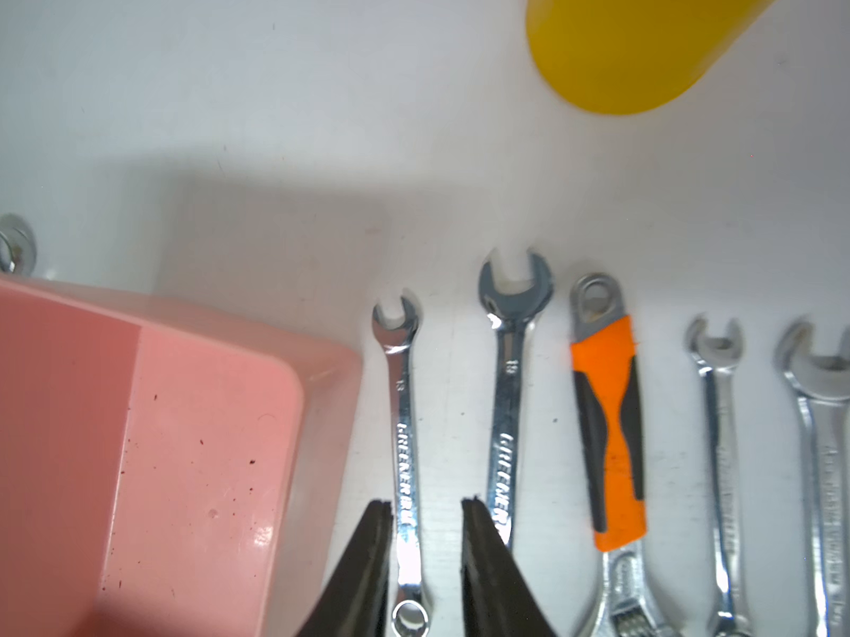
the long slim wrench @ (410, 613) axial distance ahead of gripper: 1.7 in
shift to point the fingers at the long slim wrench @ (410, 613): 0.1 in to the left / 5.2 in down
hand lateral shift for the pink storage box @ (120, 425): 6.9 in to the left
